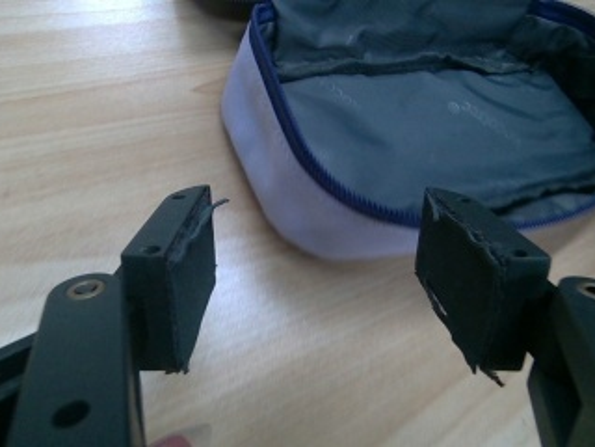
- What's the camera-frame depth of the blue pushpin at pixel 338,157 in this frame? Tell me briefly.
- I can't find the blue pushpin in this picture.
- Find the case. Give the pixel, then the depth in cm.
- 298,200, 13.6 cm
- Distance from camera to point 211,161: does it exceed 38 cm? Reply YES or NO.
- NO
